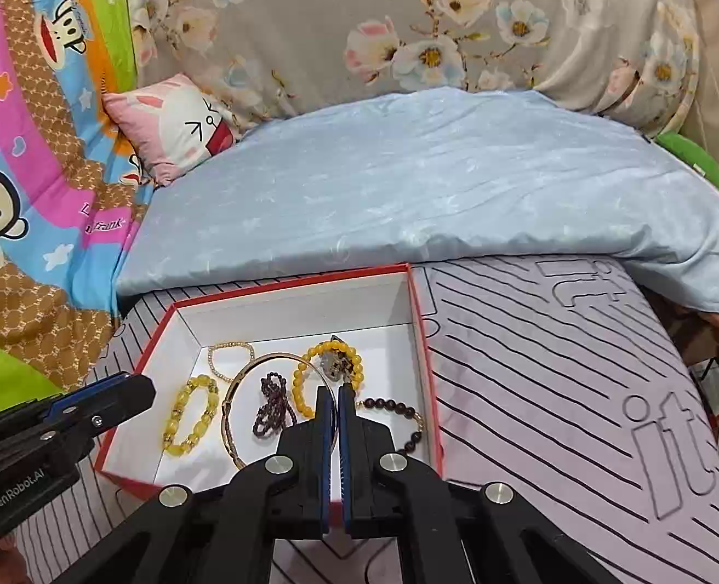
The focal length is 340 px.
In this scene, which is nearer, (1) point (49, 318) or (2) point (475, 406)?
(2) point (475, 406)

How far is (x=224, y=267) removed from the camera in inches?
15.61

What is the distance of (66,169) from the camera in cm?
49.3

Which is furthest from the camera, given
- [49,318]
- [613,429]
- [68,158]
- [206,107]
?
[206,107]

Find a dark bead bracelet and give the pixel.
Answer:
(397, 408)

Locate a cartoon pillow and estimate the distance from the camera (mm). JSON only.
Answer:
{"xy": [180, 126], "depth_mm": 784}

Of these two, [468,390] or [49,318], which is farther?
[49,318]

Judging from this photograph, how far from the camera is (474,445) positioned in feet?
0.682

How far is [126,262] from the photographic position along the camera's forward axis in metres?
0.470

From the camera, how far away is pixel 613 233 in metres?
0.323

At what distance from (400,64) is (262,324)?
0.951m

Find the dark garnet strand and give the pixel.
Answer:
(273, 406)

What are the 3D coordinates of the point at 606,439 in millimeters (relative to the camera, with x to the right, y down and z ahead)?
(182, 101, 180)

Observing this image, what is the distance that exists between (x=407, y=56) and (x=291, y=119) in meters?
0.423

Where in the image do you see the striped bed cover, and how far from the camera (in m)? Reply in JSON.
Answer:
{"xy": [552, 384], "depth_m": 0.228}

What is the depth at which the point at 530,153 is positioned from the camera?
0.528m

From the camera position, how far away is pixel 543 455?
0.188 meters

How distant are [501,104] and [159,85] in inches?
39.97

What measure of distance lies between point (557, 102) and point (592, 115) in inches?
4.92

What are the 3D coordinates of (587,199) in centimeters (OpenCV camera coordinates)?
(31.9, -13.3, 38.4)

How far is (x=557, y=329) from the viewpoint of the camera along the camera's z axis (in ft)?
0.880

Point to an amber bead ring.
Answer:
[330, 376]
